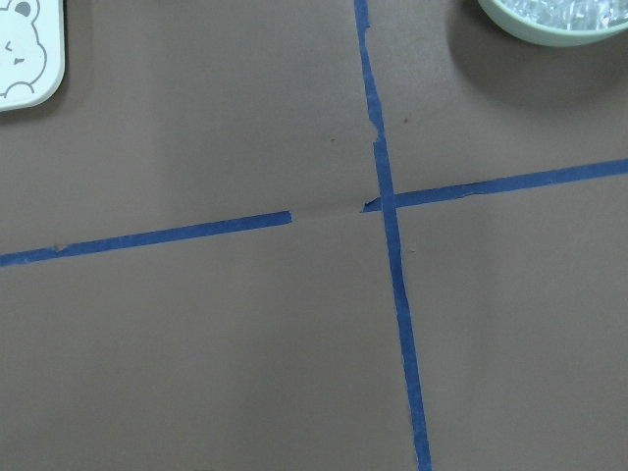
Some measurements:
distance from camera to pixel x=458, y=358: 12 in.
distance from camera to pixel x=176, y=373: 14 in.
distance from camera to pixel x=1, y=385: 14 in.
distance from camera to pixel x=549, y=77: 13 in.
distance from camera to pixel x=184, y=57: 14 in.
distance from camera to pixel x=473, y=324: 12 in.
